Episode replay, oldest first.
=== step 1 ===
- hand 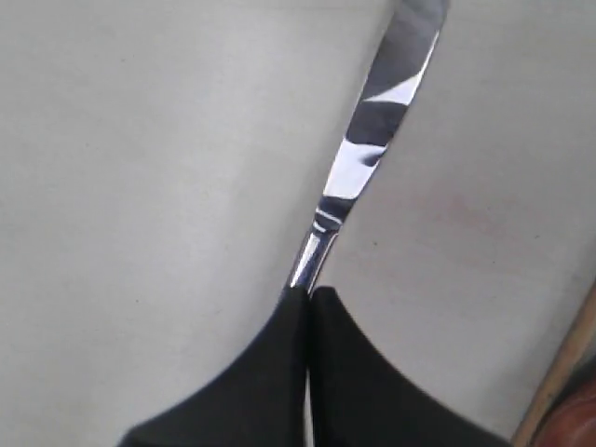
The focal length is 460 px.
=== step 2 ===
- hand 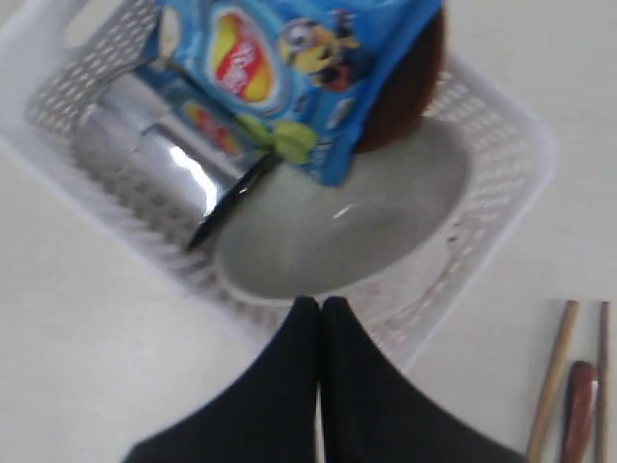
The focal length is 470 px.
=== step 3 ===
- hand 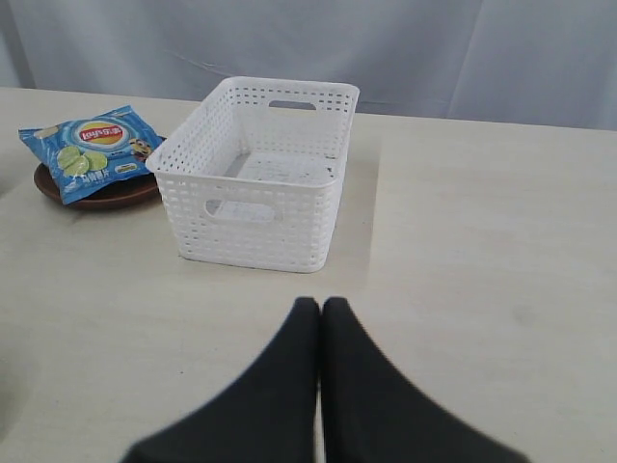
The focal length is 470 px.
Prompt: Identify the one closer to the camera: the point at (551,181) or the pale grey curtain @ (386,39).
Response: The point at (551,181).

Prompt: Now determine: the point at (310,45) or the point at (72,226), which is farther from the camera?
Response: The point at (310,45).

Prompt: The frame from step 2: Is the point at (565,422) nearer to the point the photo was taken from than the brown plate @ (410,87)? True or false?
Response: False.

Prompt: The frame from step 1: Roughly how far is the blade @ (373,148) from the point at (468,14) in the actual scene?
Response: 2.0 inches.

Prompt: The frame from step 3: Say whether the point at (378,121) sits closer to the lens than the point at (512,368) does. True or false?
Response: False.

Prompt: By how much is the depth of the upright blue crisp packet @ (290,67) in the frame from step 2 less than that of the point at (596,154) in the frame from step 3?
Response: 14.8 inches.

